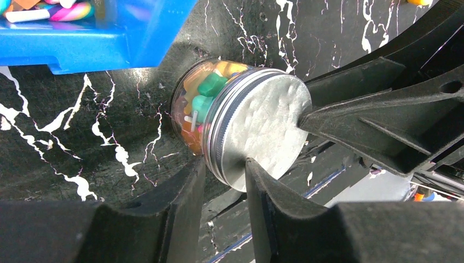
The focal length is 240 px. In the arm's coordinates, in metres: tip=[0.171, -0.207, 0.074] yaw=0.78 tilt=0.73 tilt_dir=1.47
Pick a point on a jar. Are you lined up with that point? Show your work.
Jar: pixel (189, 118)
Where the gripper would land if it went straight down: (223, 161)
Gap right in the picture ≈ -0.009 m
Gap up in the picture ≈ 0.023 m
Picture right, in the arm's axes = (cos(yaw), sin(yaw)) = (cos(0.78), sin(0.78)) = (0.711, 0.703)
Picture up, in the arm's axes = (-sin(yaw), cos(yaw)) = (-0.703, 0.711)
Move = gap right * picture right + gap up * picture up = -0.009 * (0.711, 0.703) + 0.023 * (-0.703, 0.711) = (-0.023, 0.010) m
Target = tip + move = (0.171, -0.207) + (-0.023, 0.010) = (0.148, -0.197) m
Length of the move = sqrt((-0.023)^2 + 0.010^2) = 0.025 m
Lined up (within 0.02 m)? 0.025 >= 0.02, so no
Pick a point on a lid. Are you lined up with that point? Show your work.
Lid: pixel (262, 129)
Where the gripper would land if it went straight down: (223, 161)
Gap right in the picture ≈ 0.023 m
Gap up in the picture ≈ 0.021 m
Picture right, in the arm's axes = (cos(yaw), sin(yaw)) = (cos(0.78), sin(0.78)) = (0.711, 0.703)
Picture up, in the arm's axes = (-sin(yaw), cos(yaw)) = (-0.703, 0.711)
Move = gap right * picture right + gap up * picture up = 0.023 * (0.711, 0.703) + 0.021 * (-0.703, 0.711) = (0.002, 0.031) m
Target = tip + move = (0.171, -0.207) + (0.002, 0.031) = (0.173, -0.176) m
Length of the move = sqrt(0.002^2 + 0.031^2) = 0.031 m
Lined up (within 0.02 m)? 0.031 >= 0.02, so no
